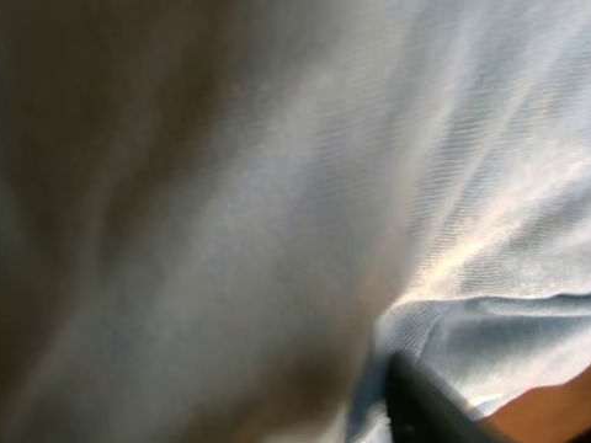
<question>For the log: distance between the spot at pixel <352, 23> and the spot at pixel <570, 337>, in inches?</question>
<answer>4.6 in</answer>
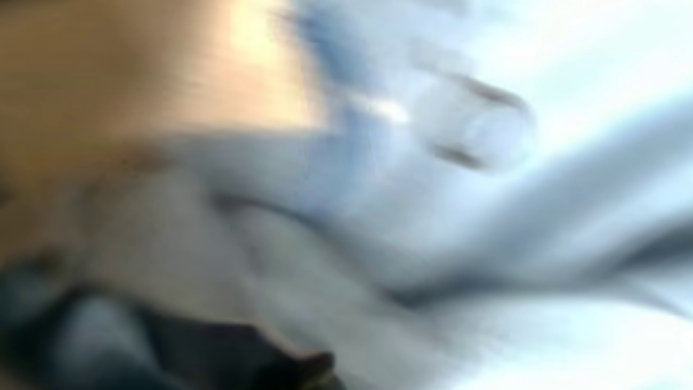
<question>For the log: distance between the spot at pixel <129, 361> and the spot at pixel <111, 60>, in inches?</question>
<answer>1.9 in</answer>
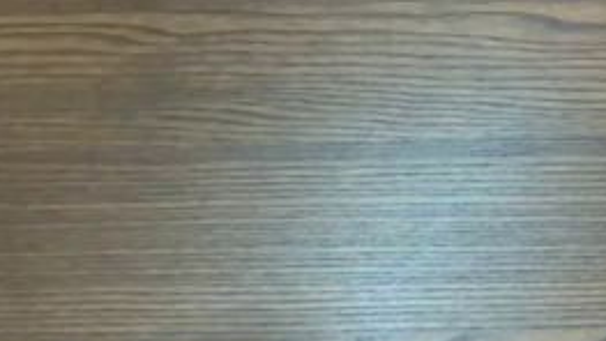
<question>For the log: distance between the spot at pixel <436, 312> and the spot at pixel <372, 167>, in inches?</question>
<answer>2.8 in</answer>
